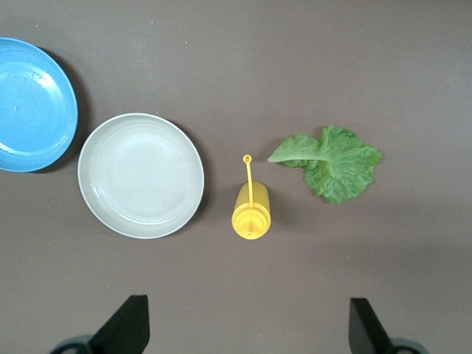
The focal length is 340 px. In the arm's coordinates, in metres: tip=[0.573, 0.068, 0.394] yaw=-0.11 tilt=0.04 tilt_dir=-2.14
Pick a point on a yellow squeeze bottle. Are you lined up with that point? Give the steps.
Yellow squeeze bottle: at (251, 214)
Where the gripper would land: (270, 179)
Error right in the picture: about -0.020 m
Error up in the picture: about -0.019 m
Picture right, in the arm's axes = (cos(yaw), sin(yaw)) = (cos(-0.11), sin(-0.11)) = (0.994, -0.110)
Picture up, in the arm's axes = (-sin(yaw), cos(yaw)) = (0.110, 0.994)
Move = error right * picture right + error up * picture up = -0.020 * (0.994, -0.110) + (-0.019) * (0.110, 0.994) = (-0.022, -0.017) m
Target = tip + move = (0.573, 0.068) + (-0.022, -0.017) = (0.551, 0.051) m
Distance to move = sqrt((-0.022)^2 + (-0.017)^2) = 0.028 m
Lined up (within 0.02 m)? 0.028 >= 0.02, so no
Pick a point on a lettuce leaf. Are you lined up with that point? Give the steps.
Lettuce leaf: at (338, 163)
Where the gripper would land: (270, 179)
Error right in the picture: about 0.106 m
Error up in the picture: about 0.028 m
Picture right, in the arm's axes = (cos(yaw), sin(yaw)) = (cos(-0.11), sin(-0.11)) = (0.994, -0.110)
Picture up, in the arm's axes = (-sin(yaw), cos(yaw)) = (0.110, 0.994)
Move = error right * picture right + error up * picture up = 0.106 * (0.994, -0.110) + 0.028 * (0.110, 0.994) = (0.108, 0.016) m
Target = tip + move = (0.573, 0.068) + (0.108, 0.016) = (0.681, 0.084) m
Distance to move = sqrt(0.108^2 + 0.016^2) = 0.109 m
Lined up (within 0.02 m)? 0.109 >= 0.02, so no
